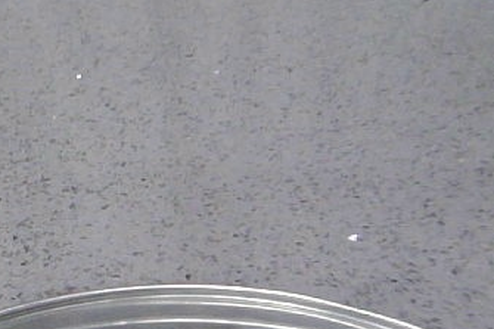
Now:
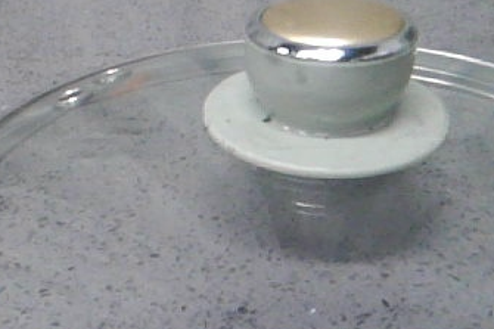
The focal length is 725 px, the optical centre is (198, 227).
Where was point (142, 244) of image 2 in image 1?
out of view
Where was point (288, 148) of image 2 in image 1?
out of view
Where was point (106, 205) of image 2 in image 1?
out of view
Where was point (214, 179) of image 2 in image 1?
out of view
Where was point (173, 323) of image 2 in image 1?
out of view
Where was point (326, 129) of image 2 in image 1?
out of view
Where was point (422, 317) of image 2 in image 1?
out of view
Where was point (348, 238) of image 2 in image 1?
out of view
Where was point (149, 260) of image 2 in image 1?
out of view
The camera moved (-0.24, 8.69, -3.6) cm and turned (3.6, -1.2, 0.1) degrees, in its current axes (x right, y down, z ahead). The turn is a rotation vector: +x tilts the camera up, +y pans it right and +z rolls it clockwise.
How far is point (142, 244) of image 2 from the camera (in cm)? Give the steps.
Match in image 1: out of view, so can't triangulate
Depth by eye ≈ 22.4 cm
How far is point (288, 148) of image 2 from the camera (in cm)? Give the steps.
Match in image 1: out of view, so can't triangulate
Depth by eye ≈ 19.8 cm
